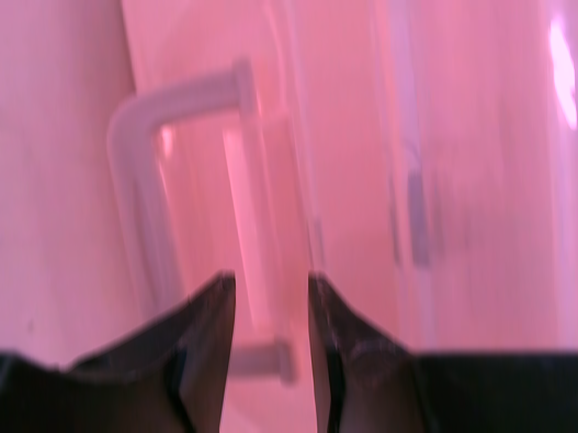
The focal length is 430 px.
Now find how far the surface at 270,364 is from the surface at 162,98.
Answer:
about 10.9 centimeters
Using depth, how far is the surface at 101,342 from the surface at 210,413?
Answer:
about 17.2 centimeters
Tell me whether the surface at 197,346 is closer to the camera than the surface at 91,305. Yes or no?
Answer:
yes
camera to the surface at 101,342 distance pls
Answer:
about 24.7 centimeters
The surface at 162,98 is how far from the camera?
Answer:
about 15.5 centimeters
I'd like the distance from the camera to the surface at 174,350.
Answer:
about 8.0 centimeters
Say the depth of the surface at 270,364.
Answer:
about 16.9 centimeters
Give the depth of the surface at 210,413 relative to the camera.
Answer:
about 10.3 centimeters
